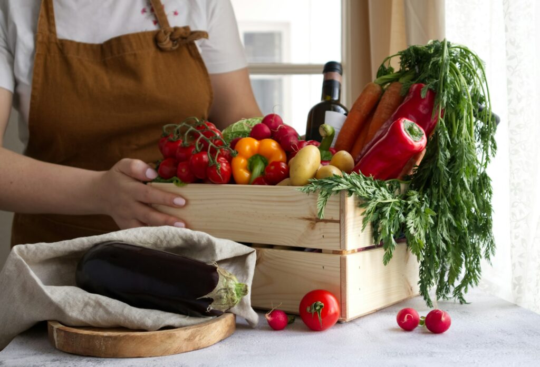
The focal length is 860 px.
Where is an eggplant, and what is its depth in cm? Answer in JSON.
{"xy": [157, 279], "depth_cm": 113.6}
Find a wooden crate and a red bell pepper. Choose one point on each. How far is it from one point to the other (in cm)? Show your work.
Wooden crate: at (300, 230), depth ~ 126.0 cm
Red bell pepper: at (411, 113), depth ~ 133.4 cm
Difference in the image plane ~ 24.9 cm
Depth difference = 133.4 - 126.0 = 7.4 cm
Distance = sqrt(difference in the image plane**2 + depth difference**2) = sqrt(24.9**2 + 7.4**2) = 26.0 cm
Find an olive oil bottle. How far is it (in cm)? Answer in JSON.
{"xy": [327, 103], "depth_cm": 148.0}
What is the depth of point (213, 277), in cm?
113.9
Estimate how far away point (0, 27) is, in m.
1.66
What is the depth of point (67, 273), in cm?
121.5
